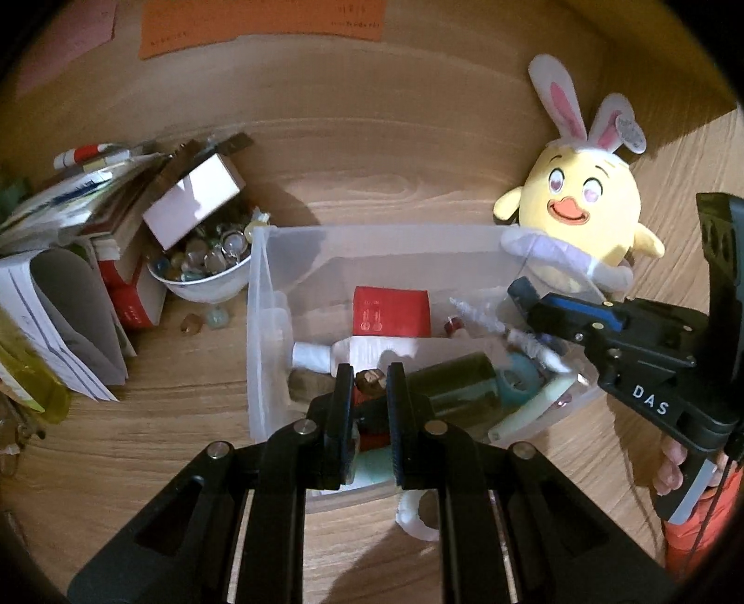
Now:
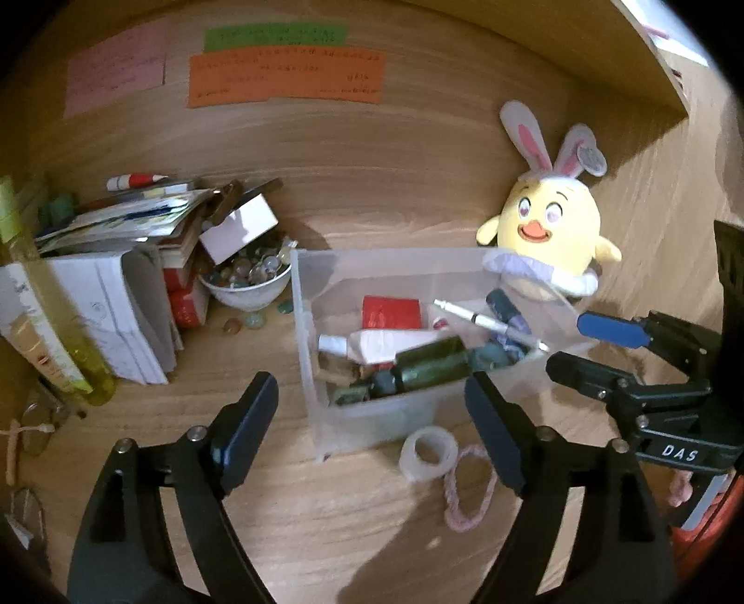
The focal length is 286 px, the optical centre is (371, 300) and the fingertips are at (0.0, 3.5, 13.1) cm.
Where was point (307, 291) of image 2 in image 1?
[280, 279]
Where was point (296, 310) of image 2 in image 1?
[251, 314]
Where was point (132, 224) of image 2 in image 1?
[54, 212]
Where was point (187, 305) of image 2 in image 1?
[134, 303]
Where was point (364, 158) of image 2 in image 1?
[360, 107]
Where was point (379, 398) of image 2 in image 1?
[372, 436]
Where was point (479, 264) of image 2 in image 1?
[497, 245]
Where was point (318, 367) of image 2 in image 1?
[287, 394]
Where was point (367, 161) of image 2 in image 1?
[363, 111]
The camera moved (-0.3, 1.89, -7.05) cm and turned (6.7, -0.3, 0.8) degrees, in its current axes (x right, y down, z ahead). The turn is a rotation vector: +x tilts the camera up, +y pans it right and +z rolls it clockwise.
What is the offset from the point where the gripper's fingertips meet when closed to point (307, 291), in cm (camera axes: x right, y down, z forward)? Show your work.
In image 1: (280, 279)
Lens distortion: small
With the camera's turn undone = (280, 279) rotated by (-6.7, 0.3, -0.8) degrees = (282, 314)
Disparity in x = 282 - 307 = -25 px
Pixels from centre = 282 - 371 = -89 px
Depth = (focal length × move right - pixels from centre × move ahead) / disparity = (286 × (-0.3) - (-89) × (-7.05)) / (-25) = (-85.8 - 627.45) / (-25) = -713.25 / (-25) = 28.5 cm
Right of the camera = (x - centre x) × depth / focal length = (307 - 371) × 28.5 / 286 = -6.4 cm
Down from the camera = (y - centre y) × depth / focal length = (291 - 300) × 28.5 / 286 = -0.9 cm
From the fingertips = (right, down, depth) - fingertips = (-6.4, -0.9, 28.5) - (0.0, 3.5, 13.1) = (-6.4, -4.4, 15.4) cm
Would closing now pinch that exact spot? no
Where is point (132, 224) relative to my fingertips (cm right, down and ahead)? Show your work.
In image 1: (54, 212)
Lens distortion: too large to triangulate
Depth ≈ 15.2 cm
Right of the camera ≈ -17.9 cm
Down from the camera ≈ -5.7 cm
From the fingertips = (right, down, depth) - fingertips = (-17.9, -5.7, 15.2) - (0.0, 3.5, 13.1) = (-17.9, -9.2, 2.1) cm
Would closing now pinch that exact spot? no
